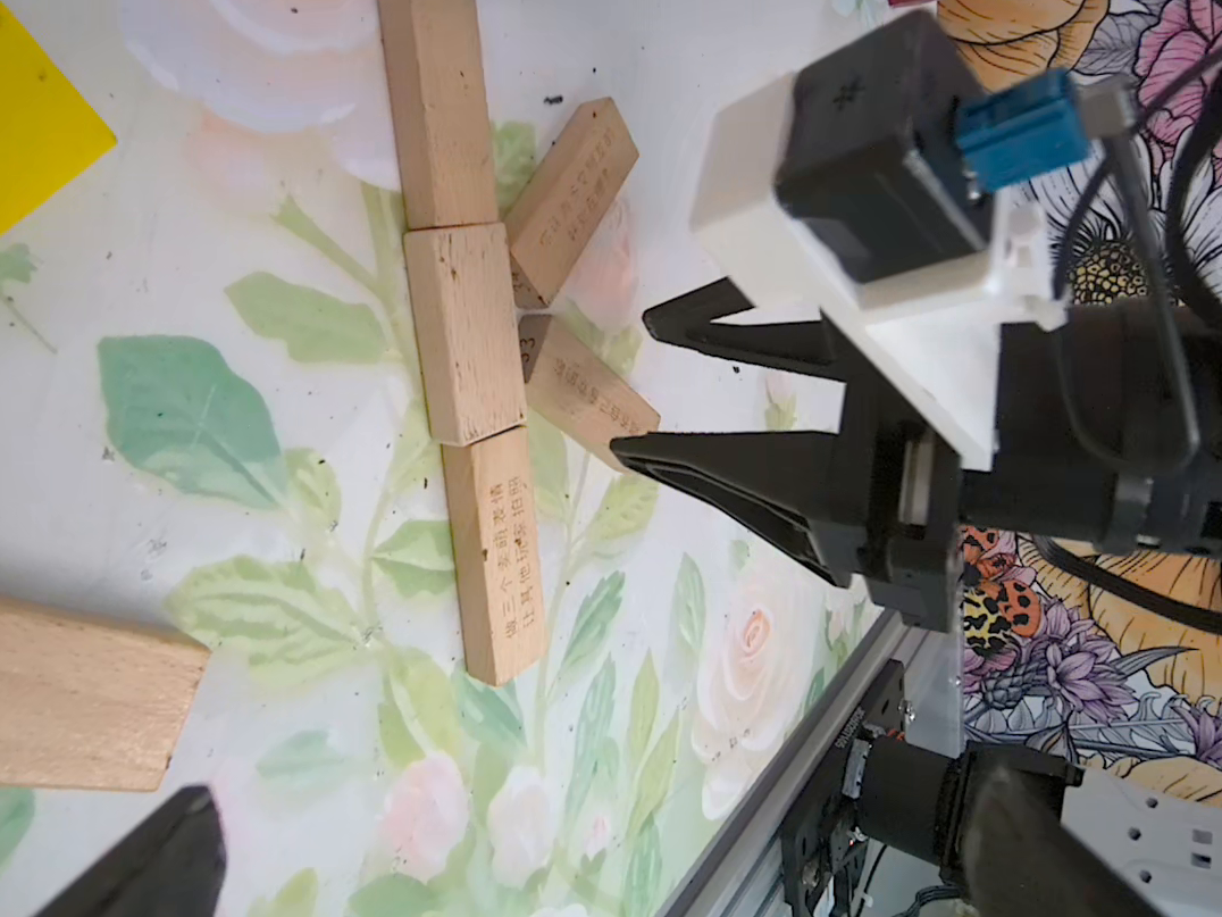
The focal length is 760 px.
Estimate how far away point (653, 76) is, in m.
0.32
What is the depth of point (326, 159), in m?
0.20
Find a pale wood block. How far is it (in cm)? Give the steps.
Pixel: (459, 258)
Edges: (416, 340), (516, 328)
Apparent span = √((516 - 416)² + (340 - 328)²) = 101 px
Physical span ≈ 3.0 cm
Depth = focal length × physical span / apparent span = 760 × 3.0 / 101 = 22.6 cm
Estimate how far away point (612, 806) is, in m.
0.32
